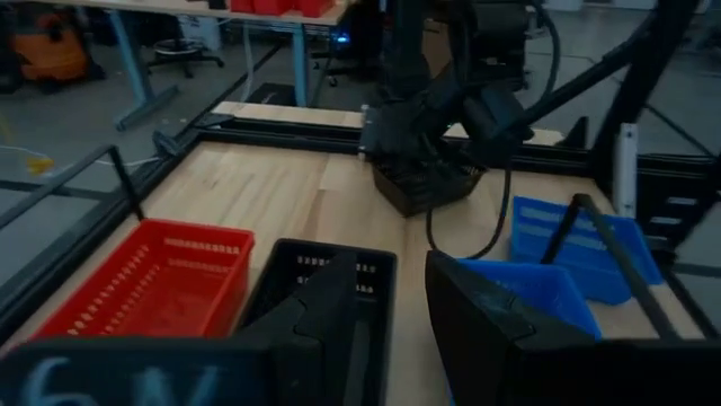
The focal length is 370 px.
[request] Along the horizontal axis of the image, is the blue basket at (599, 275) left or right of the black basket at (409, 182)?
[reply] Right.
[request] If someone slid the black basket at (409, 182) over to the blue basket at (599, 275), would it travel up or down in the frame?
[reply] Down.
